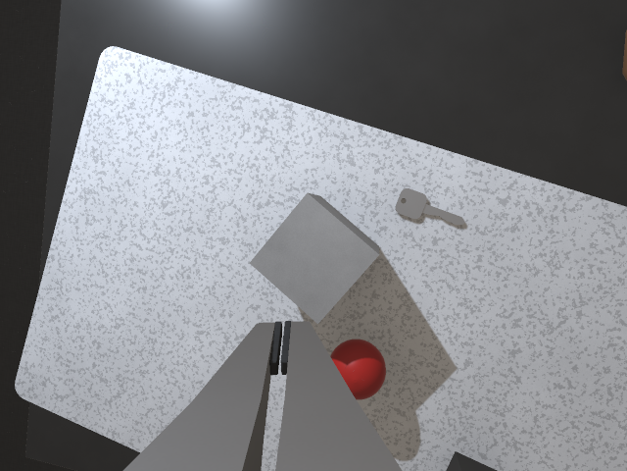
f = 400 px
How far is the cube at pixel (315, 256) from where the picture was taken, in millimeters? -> 253 millimeters
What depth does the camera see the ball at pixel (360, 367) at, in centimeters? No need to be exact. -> 27 centimeters
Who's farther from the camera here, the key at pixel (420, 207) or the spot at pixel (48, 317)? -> the spot at pixel (48, 317)
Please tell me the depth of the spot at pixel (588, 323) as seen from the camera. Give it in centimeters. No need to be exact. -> 29 centimeters
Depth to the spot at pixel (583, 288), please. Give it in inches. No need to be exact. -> 11 inches
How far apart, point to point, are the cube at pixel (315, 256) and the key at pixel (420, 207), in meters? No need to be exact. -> 0.10 meters
